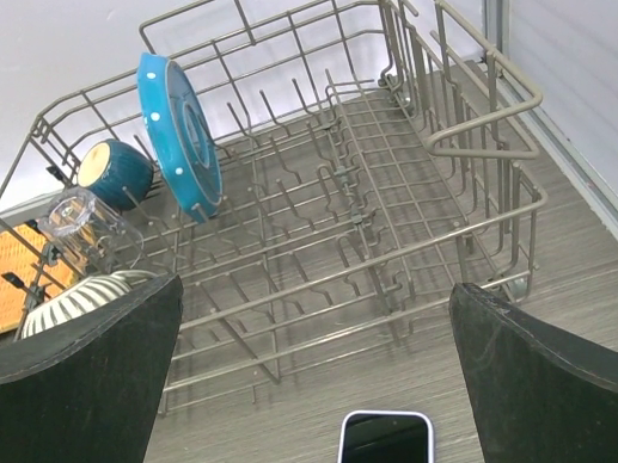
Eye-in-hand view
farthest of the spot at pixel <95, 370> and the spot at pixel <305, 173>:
The spot at pixel <305, 173>.
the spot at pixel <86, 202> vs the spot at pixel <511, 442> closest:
The spot at pixel <511, 442>.
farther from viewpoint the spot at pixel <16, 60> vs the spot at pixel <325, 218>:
The spot at pixel <16, 60>.
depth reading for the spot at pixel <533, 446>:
89 millimeters.
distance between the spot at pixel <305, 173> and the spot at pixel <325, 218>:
94 millimeters.
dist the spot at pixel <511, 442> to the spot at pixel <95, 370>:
89 millimeters.
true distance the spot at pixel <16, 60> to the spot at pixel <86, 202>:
296 millimeters.
